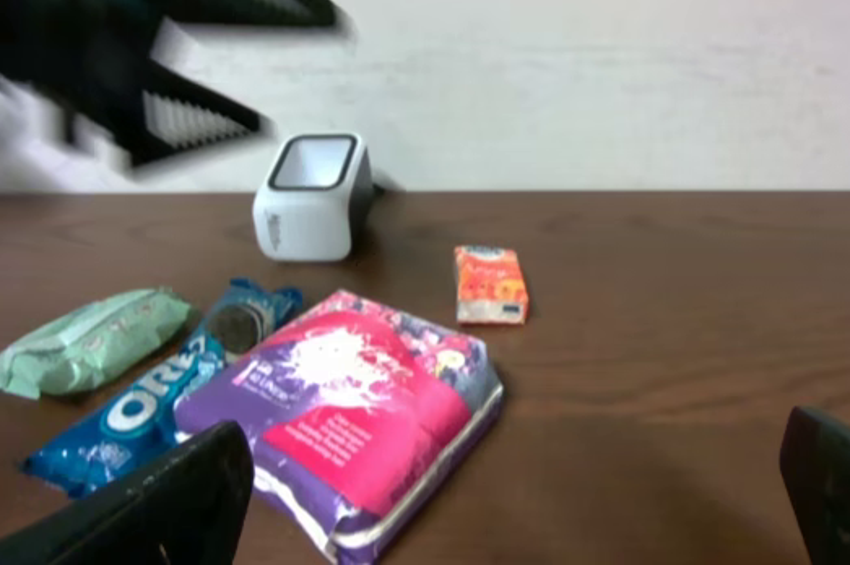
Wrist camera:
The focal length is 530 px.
Operator: To approach the packet at pixel (122, 435) from the side facing the orange Kleenex pack, do I come in from the left or right, in the camera view?
A. right B. left
Robot: A
Operator: In the camera's view, shifting the gripper which way, right or left, would widen the sideways gap to the purple package?
A. right B. left
Robot: A
Operator: Would an on-camera flash light the orange Kleenex pack less strongly than the purple package?
A. no B. yes
Robot: B
Operator: A person stands opposite the camera, facing it. Is 'reach right from the packet at pixel (122, 435)' the right advice for getting the orange Kleenex pack?
A. no B. yes
Robot: A
